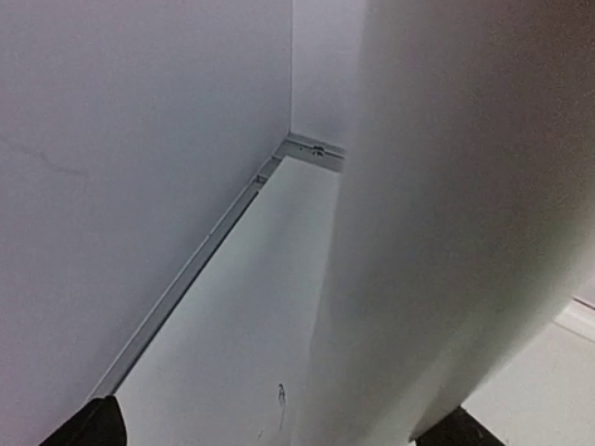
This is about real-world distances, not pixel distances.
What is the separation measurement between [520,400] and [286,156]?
29.7 centimetres

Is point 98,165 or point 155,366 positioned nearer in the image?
point 98,165

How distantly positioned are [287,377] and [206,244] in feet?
0.416

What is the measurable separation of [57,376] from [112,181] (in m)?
0.120

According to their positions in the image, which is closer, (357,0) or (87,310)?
(87,310)

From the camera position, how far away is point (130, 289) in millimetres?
260

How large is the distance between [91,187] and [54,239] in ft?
0.108

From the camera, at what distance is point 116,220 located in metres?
0.231

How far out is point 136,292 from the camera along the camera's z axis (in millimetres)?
268

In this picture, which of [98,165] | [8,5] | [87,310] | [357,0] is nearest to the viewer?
[8,5]

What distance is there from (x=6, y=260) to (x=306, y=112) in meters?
0.315

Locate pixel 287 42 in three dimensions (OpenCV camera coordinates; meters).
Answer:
(-0.008, -0.160, 0.357)

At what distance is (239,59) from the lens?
0.297m

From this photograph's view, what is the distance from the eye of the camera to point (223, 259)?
0.325 meters

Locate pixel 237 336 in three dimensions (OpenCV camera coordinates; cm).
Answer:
(-4.0, 7.7, 28.2)

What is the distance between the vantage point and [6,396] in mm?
177

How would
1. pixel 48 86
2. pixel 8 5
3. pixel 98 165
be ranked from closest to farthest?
pixel 8 5 → pixel 48 86 → pixel 98 165

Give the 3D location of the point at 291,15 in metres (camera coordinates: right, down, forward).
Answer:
(-0.004, -0.180, 0.343)

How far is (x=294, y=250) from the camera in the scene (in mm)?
333

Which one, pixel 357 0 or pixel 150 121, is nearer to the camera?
pixel 150 121

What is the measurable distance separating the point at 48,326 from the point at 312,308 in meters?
0.174

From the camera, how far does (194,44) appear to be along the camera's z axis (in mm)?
241

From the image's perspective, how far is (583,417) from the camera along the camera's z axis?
0.235 metres
